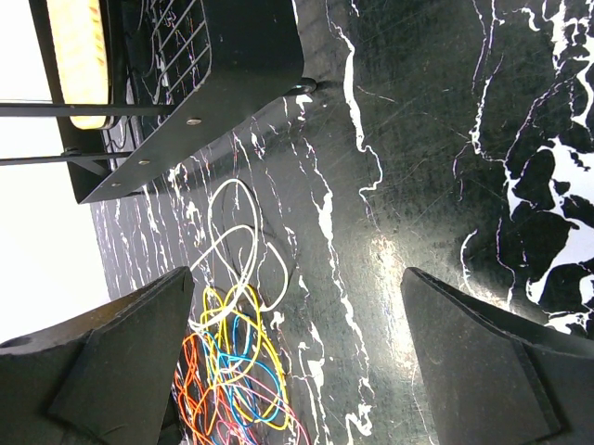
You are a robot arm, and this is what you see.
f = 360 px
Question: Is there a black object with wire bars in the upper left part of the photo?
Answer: Yes, there is.

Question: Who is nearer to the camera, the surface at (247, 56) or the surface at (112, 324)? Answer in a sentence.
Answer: The surface at (112, 324) is closest.

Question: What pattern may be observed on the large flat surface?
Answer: It is dark with irregular white veins resembling marble.

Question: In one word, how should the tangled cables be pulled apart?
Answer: Gently

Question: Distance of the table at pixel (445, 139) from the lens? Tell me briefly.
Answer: Estimated at 14.9 cm.

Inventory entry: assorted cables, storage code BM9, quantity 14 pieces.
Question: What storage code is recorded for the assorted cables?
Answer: Storage code BM9

